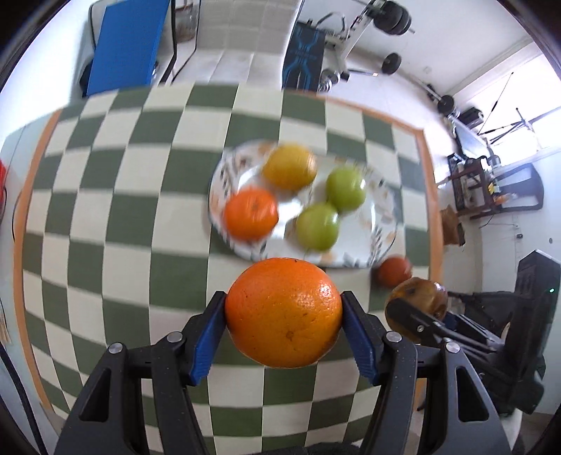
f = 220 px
Looking at the picture, what's the actual width of the apple at pixel (318, 220)? Tell me briefly.
About 5.3 cm, judging by the image.
Who's closer to the camera, the apple at pixel (318, 220) or the orange at pixel (283, 305)? Answer in a sentence.
That's the orange.
